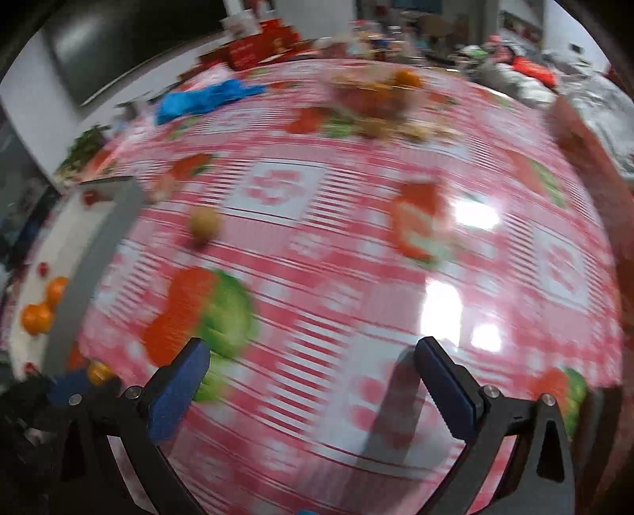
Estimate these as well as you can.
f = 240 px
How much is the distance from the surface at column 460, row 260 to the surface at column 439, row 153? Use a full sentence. In the real scene, the surface at column 460, row 260 and the surface at column 439, row 153 are separated by 12.1 cm, point to point.
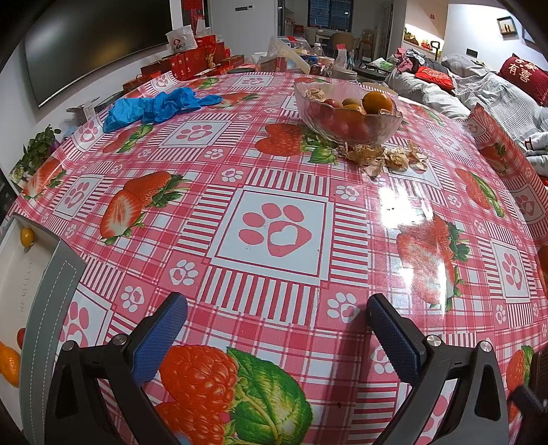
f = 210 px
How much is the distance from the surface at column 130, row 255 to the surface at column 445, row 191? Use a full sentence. In the real scene, the surface at column 130, row 255 and the surface at column 445, row 191 are separated by 29.9 cm, point to point.
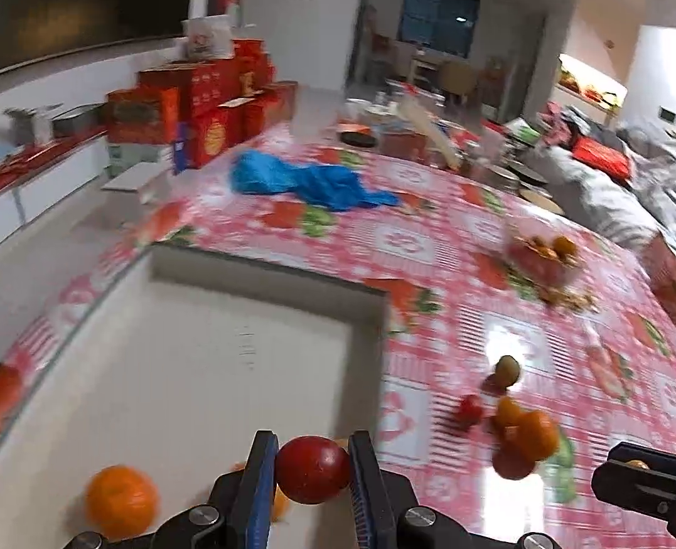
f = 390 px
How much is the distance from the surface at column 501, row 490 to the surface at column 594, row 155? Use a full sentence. In the real scene, the surface at column 501, row 490 and the surface at column 594, row 155 are separated by 254.4 cm, point to point.
